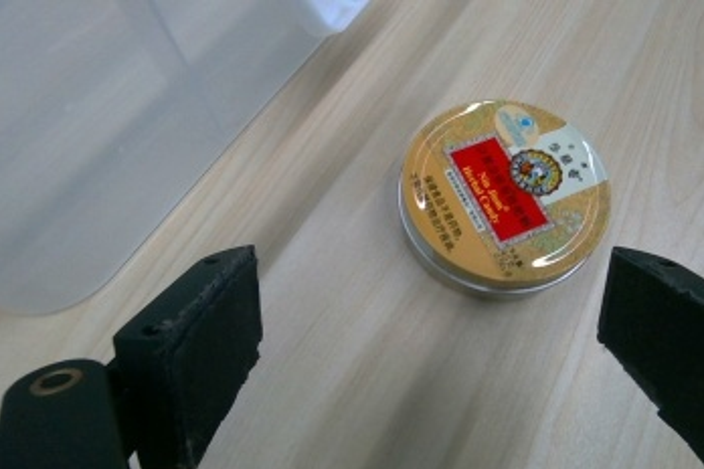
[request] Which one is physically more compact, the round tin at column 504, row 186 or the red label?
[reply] The red label
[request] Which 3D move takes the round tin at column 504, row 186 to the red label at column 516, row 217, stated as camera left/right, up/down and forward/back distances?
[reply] 0.1 inches right, 0.4 inches down, 0.2 inches back
